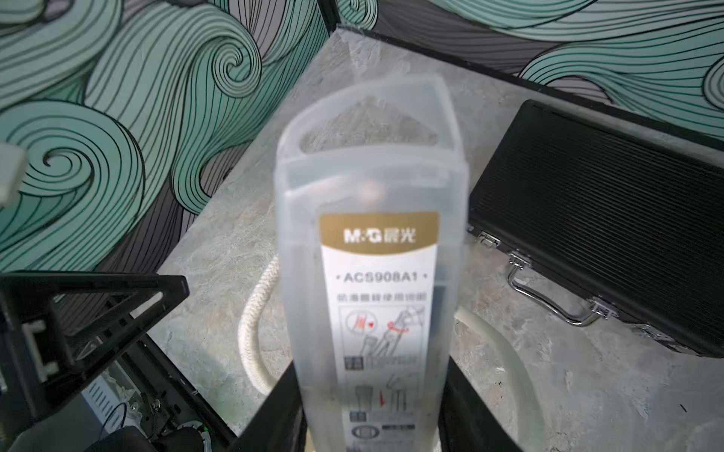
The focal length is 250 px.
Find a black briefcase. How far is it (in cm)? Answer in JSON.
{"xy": [599, 209], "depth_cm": 33.4}
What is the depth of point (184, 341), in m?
0.43
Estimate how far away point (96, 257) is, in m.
0.45
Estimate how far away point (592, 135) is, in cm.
36.9
